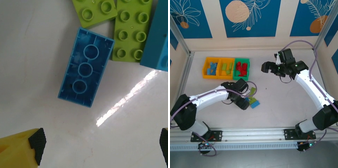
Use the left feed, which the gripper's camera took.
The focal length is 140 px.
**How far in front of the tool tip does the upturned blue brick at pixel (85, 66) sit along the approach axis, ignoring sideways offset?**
0.046 m more.

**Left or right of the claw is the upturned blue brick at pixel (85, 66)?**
Should be left.

